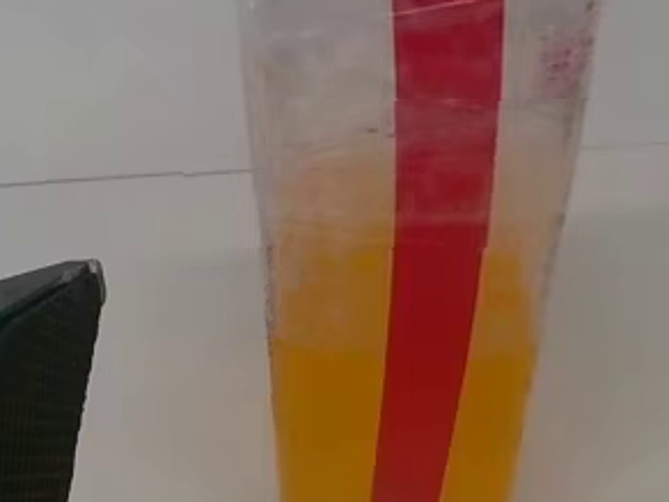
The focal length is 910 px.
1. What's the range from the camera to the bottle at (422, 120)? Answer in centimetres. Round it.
11 cm.
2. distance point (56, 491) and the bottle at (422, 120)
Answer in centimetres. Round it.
6 cm.
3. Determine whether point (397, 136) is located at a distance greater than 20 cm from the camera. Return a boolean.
False
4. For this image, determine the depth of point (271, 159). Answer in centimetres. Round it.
12 cm.
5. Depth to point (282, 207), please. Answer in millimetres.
121 mm.
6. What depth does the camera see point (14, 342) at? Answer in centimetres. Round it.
8 cm.
